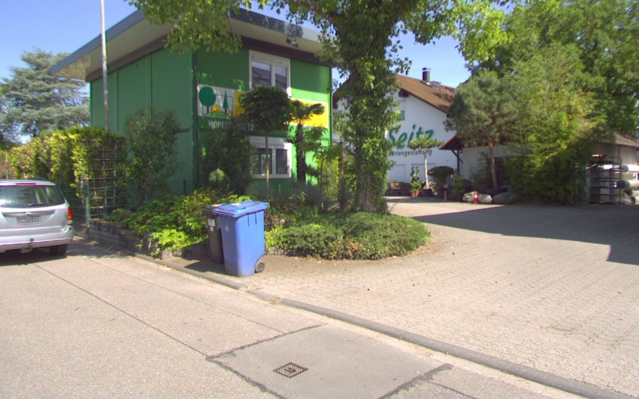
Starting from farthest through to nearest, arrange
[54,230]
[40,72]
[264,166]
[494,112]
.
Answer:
1. [40,72]
2. [494,112]
3. [264,166]
4. [54,230]

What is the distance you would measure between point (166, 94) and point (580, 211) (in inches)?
630

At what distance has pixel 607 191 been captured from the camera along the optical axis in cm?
2381

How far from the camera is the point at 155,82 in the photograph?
592 inches

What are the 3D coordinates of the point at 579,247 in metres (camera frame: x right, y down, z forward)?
(5.52, 0.97, 9.93)

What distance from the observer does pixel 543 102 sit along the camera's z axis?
63.1 ft

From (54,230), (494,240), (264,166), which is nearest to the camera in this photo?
(54,230)

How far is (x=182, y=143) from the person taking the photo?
13.8 meters

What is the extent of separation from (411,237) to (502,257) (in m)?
1.85

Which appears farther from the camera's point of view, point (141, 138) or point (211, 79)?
point (211, 79)

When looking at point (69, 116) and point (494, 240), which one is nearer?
point (494, 240)

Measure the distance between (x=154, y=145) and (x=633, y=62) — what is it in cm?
2800

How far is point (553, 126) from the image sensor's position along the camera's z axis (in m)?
18.6

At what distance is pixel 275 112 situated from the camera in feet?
43.6

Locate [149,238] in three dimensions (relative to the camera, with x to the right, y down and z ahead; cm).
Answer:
(-339, 76, 903)

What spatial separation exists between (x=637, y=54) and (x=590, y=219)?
1632 centimetres

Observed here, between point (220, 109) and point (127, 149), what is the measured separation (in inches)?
121

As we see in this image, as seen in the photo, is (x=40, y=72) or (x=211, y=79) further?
(x=40, y=72)

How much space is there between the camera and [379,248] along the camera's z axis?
324 inches

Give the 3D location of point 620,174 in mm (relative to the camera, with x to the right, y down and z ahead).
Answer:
(16564, -1352, 25520)

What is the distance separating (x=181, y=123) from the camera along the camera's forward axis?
538 inches

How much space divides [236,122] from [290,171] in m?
3.29

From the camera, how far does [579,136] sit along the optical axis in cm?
1819
